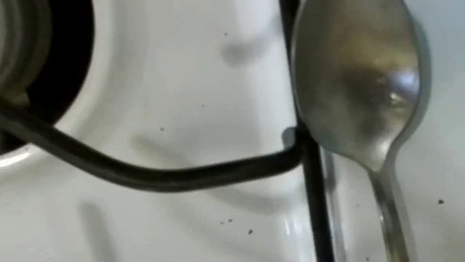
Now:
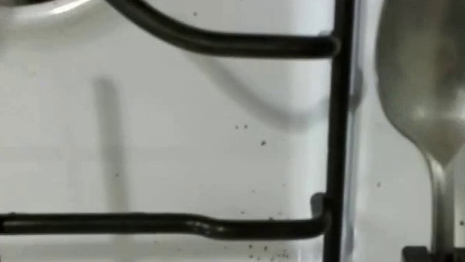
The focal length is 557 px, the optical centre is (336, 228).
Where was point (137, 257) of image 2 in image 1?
out of view
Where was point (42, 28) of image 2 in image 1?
[19, 172]
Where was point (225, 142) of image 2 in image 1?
[213, 238]
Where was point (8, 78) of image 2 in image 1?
out of view
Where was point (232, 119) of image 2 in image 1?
[216, 216]
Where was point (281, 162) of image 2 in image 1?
[271, 246]
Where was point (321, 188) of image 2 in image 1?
out of view
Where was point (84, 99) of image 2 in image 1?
[72, 227]
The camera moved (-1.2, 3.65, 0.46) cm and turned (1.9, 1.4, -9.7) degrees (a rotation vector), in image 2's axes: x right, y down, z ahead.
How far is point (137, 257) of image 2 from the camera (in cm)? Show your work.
Match in image 1: out of view, so can't triangulate
Depth ≈ 23.2 cm
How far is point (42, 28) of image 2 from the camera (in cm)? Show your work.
Match in image 1: (19, 172)
Lens distortion: small
Corrected for the turn = (19, 172) rotated by (-1.9, -1.4, 9.7) degrees = (15, 136)
Disparity in y = 136 - 28 = 108 px
Pixels from centre = 136 - 228 = -92 px
Depth = (focal length × move down - pixels from centre × move ahead) / disparity = (557 × 3.65 - (-92) × 0.46) / 108 = (2033.05 - (-42.32)) / 108 = 2075.37 / 108 = 19.2 cm
